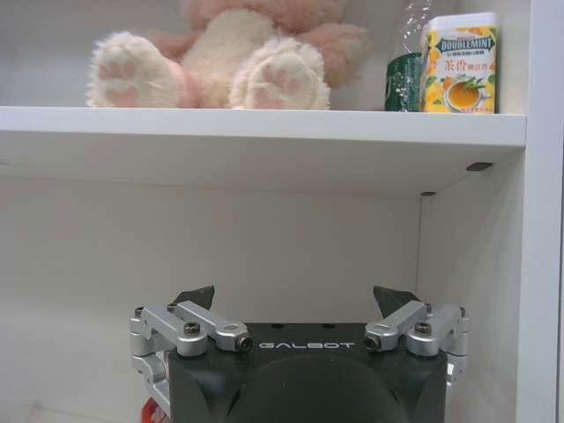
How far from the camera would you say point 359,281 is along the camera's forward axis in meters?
0.423

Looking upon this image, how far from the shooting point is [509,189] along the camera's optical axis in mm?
199

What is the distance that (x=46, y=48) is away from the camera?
52.9 cm

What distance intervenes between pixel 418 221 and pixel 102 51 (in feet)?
1.193

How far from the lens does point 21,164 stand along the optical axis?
391 millimetres

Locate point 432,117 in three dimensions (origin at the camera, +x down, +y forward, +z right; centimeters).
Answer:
(-5.5, 19.3, 8.7)

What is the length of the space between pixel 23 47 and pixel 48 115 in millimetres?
432

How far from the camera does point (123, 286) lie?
47.6cm

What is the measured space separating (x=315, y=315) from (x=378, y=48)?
13.61 inches

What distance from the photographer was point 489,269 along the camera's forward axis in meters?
0.219

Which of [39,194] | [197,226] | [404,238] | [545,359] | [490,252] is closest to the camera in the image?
[545,359]

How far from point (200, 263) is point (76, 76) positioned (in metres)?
0.344

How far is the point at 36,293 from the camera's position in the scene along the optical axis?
500 mm

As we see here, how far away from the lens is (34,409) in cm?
47.3

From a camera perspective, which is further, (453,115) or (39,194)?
(39,194)

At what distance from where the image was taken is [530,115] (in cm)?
18.6

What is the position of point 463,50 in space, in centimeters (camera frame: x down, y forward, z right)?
(-10.8, 22.4, 12.2)

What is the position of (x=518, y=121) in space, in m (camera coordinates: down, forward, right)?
(-0.051, 0.186, 0.132)

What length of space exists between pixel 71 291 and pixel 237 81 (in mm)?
413

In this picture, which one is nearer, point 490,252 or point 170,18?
point 490,252

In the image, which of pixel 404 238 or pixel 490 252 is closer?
pixel 490 252

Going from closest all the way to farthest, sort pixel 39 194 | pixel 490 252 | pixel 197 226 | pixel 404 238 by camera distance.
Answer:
pixel 490 252 → pixel 404 238 → pixel 197 226 → pixel 39 194

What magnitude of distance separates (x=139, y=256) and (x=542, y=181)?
0.448m
